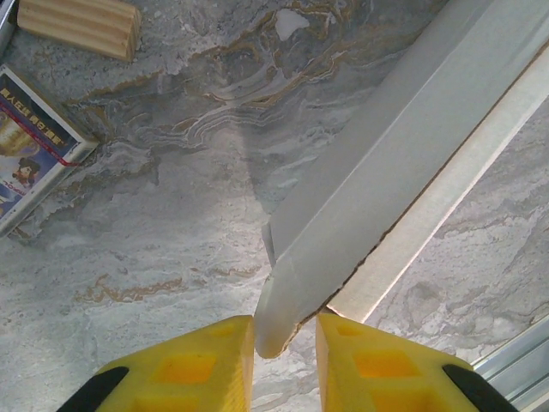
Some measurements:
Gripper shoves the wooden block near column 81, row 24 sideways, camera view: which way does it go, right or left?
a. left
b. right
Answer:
a. left
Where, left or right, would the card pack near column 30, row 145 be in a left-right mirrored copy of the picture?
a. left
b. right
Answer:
b. right
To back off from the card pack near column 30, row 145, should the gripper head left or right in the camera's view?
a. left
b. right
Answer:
b. right
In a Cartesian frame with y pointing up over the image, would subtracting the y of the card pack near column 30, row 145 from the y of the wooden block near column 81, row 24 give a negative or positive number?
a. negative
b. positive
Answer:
b. positive
